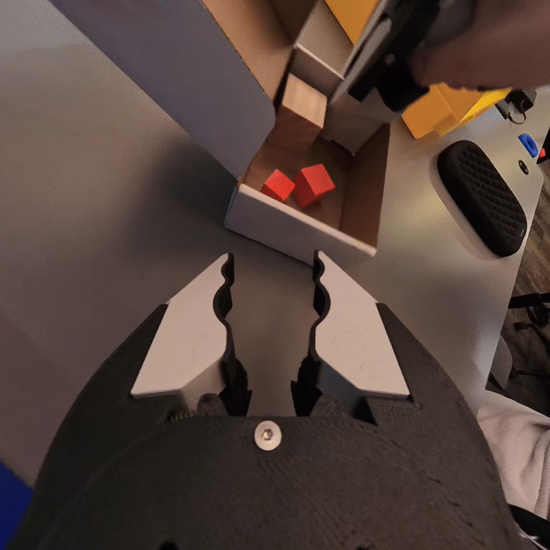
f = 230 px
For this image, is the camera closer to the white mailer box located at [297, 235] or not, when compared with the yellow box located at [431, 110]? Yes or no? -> Yes.
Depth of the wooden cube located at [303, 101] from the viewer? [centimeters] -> The wooden cube located at [303, 101] sits about 19 centimeters away.
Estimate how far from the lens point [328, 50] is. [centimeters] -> Point [328, 50] sits about 30 centimeters away.
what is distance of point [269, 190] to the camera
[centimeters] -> Roughly 18 centimeters from the viewpoint.
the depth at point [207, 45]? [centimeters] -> The camera is 8 centimeters from point [207, 45].
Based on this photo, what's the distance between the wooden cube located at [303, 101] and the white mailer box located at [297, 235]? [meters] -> Roughly 0.12 meters in a straight line.
